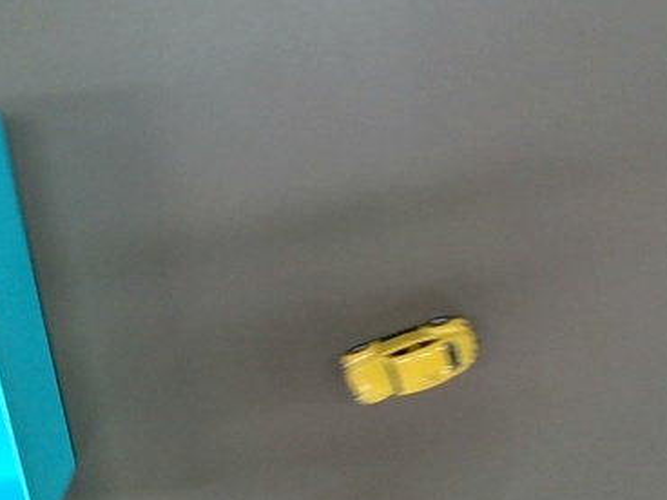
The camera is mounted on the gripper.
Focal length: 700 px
farther item, the spot at pixel (x=412, y=49) vs the spot at pixel (x=287, y=446) = spot at pixel (x=287, y=446)
spatial distance the spot at pixel (x=28, y=218) to the spot at pixel (x=15, y=60) (cm) = 11.2
the spot at pixel (x=180, y=158) distance from lens (cm) = 52.8
camera depth of the spot at pixel (x=193, y=42) (cm) = 50.5
distance camera to the spot at pixel (x=15, y=60) (cm) = 50.7
3D distance between the spot at pixel (x=223, y=151) and the spot at pixel (x=180, y=158) (cm) = 3.2
the spot at pixel (x=28, y=218) range from camera (cm) = 53.9
